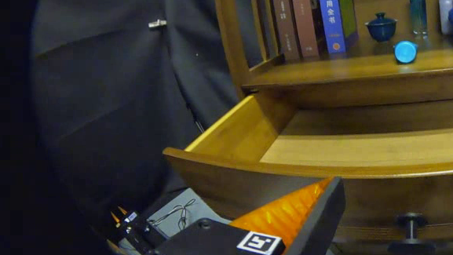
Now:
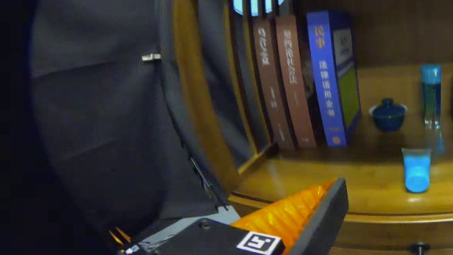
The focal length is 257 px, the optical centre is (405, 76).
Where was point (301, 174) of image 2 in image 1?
[304, 69]
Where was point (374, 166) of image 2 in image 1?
[369, 57]
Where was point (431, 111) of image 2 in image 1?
[418, 23]
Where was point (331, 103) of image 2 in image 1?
[332, 11]
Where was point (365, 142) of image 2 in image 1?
[362, 51]
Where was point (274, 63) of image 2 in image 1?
out of view
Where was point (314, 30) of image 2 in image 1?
out of view
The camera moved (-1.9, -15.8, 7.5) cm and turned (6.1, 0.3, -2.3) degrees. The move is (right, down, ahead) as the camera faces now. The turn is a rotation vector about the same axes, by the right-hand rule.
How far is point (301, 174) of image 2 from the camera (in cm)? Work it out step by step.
Same point in image 1: (304, 69)
Lens distortion: too large to triangulate
Depth by eye ≈ 36.3 cm
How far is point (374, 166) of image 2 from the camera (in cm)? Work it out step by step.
Same point in image 1: (369, 57)
Lens distortion: too large to triangulate
Depth by eye ≈ 38.7 cm
